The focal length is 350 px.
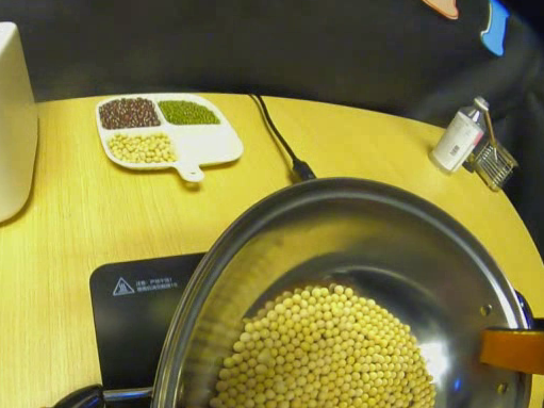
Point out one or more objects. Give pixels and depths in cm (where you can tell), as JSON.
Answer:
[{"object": "power cord", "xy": [279, 141]}, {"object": "black induction cooktop", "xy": [135, 306], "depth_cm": 18.2}, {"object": "steel pot", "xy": [348, 231], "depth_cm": 22.5}]

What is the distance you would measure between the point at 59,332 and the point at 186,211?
16.7 centimetres

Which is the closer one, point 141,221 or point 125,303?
point 125,303

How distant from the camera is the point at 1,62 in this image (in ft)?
0.581

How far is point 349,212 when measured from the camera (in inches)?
8.48

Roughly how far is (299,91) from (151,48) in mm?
249

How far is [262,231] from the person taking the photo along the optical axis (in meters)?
0.170

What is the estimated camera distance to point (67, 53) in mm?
338

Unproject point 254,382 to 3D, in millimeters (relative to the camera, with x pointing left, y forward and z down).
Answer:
(1, 162, 106)

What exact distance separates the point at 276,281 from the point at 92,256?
149 mm

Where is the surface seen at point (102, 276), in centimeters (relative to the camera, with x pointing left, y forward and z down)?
(10.4, 18.8, 5.1)

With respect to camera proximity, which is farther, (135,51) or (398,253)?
(135,51)

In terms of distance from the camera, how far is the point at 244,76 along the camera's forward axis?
485 mm

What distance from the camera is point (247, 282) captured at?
0.183m

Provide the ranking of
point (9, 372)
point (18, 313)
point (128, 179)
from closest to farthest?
1. point (9, 372)
2. point (18, 313)
3. point (128, 179)

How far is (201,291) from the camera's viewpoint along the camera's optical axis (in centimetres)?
12.7

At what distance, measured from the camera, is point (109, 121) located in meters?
0.348

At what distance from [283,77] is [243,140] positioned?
176mm
